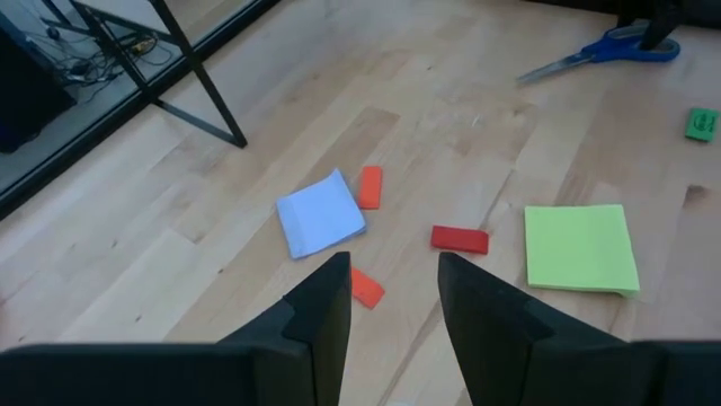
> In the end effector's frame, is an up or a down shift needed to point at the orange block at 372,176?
Down
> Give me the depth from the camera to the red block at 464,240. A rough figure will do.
321 mm
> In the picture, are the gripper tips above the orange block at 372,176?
No
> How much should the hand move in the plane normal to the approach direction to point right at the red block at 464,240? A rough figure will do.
Right 78 mm, then down 82 mm
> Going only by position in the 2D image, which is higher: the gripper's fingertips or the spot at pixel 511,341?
The gripper's fingertips
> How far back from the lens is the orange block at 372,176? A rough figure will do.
379 mm
